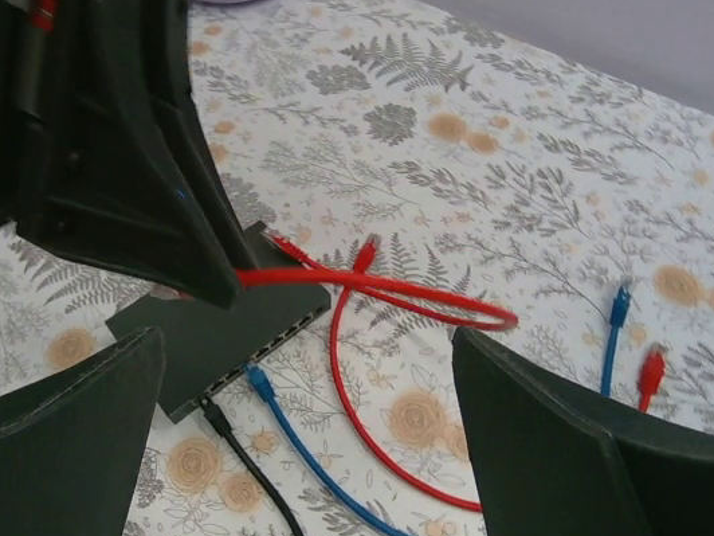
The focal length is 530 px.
Q1. Would pushing the black plug located at (x=212, y=415) toward the gripper mean moving it rightward in the camera's view?
A1. Yes.

Q2. If every pixel's y were replaced by height minus y, which side would the black plug located at (x=212, y=415) land on, left or right?
A2. Left.

